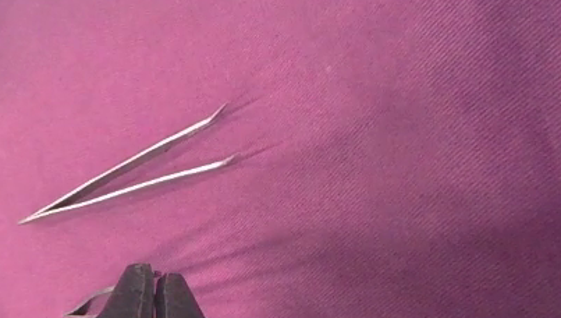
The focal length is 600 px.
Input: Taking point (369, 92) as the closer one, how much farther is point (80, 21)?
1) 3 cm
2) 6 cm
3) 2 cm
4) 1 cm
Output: 2) 6 cm
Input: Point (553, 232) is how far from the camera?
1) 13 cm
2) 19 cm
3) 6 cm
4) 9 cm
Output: 1) 13 cm
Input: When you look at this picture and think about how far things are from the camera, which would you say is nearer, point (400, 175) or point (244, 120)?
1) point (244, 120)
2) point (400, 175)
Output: 2) point (400, 175)
